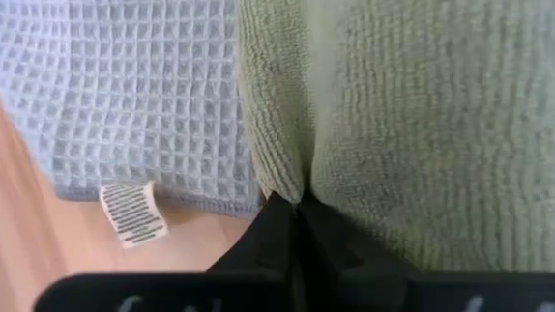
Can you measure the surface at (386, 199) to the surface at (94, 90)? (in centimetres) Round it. approximately 12 centimetres
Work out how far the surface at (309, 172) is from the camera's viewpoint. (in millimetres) approximately 107 millimetres
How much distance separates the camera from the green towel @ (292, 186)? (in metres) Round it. approximately 0.11 metres
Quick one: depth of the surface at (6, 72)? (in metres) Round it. approximately 0.14 metres
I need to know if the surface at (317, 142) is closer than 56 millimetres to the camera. no
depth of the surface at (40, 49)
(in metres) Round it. approximately 0.14 metres
